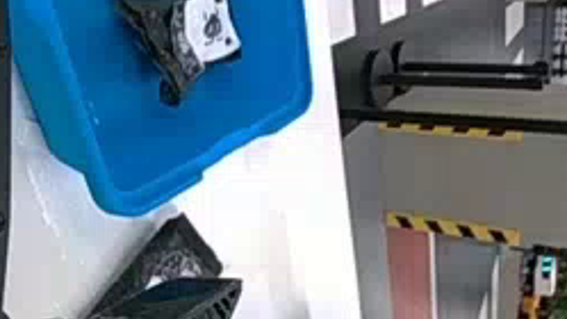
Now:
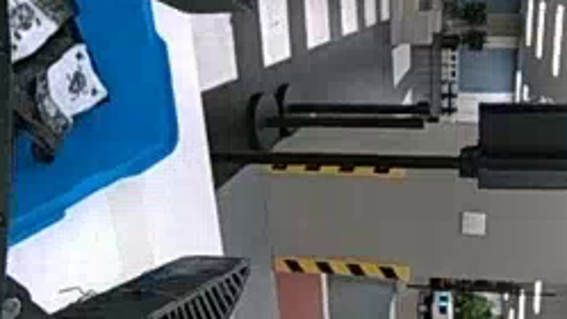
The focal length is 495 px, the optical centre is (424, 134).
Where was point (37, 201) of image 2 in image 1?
[175, 163]
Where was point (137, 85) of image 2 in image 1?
[272, 37]
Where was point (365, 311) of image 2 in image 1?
[469, 270]
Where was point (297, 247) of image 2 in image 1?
[407, 203]
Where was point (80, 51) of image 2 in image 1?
out of view
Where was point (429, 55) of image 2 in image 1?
[543, 13]
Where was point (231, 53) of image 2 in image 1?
[350, 10]
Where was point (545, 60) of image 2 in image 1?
out of view
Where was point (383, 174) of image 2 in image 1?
[498, 137]
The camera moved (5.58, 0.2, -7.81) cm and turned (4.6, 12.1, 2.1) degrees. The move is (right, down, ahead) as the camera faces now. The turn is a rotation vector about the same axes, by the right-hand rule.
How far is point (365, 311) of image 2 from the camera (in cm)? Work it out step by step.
Same point in image 1: (469, 270)
Lens distortion: small
With the camera's turn undone = (469, 270) rotated by (-4.6, -12.1, -2.1) degrees = (370, 314)
Shift in x = 370 - 365 = 5 px, too small to triangulate
Depth by eye ≈ 548.7 cm
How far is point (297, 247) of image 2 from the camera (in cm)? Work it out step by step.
Same point in image 1: (407, 203)
Lens distortion: small
With the camera's turn undone = (407, 203) rotated by (-4.6, -12.1, -2.1) degrees = (302, 249)
Shift in x = 302 - 297 = 5 px, too small to triangulate
Depth by eye ≈ 282.6 cm
